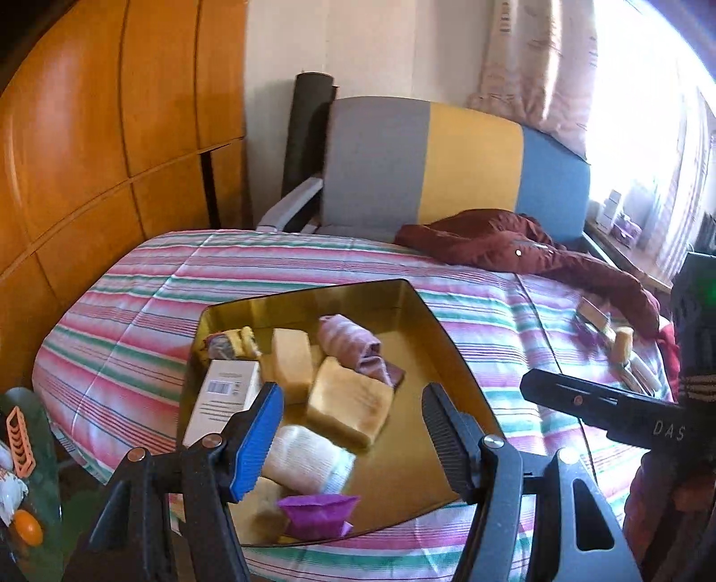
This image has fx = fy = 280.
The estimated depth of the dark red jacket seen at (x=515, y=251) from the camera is 0.456 meters.
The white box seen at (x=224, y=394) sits 0.215 meters from the camera.
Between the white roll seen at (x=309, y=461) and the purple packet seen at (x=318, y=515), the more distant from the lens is the white roll.
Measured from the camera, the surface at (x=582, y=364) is 0.319 meters away.
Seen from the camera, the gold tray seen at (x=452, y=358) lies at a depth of 0.276 meters.
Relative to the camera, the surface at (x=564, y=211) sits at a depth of 0.818 meters.
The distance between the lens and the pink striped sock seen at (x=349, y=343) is 0.293 meters.
